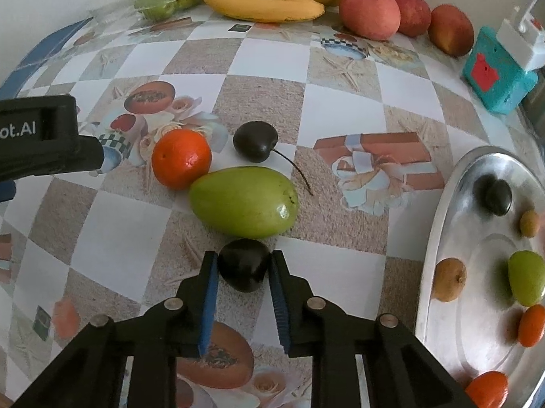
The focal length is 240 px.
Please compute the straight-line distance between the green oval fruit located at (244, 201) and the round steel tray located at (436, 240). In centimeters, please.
roughly 10.0 cm
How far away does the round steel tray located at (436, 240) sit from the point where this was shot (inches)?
Somewhere near 3.6 in.
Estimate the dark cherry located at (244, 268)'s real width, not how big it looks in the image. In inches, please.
I'd say 0.9 in.
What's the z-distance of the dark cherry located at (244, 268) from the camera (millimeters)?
The depth is 106 mm.
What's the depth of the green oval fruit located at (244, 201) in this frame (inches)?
It's about 4.4 in away.
